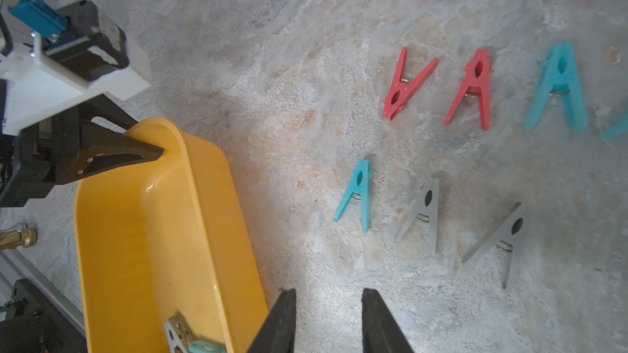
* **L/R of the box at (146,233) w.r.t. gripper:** left
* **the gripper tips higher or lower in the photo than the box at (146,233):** lower
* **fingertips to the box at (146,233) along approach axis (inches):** 6.2
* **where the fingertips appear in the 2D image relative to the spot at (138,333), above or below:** above
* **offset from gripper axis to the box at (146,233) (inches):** 8.7 to the left; 4.3 down
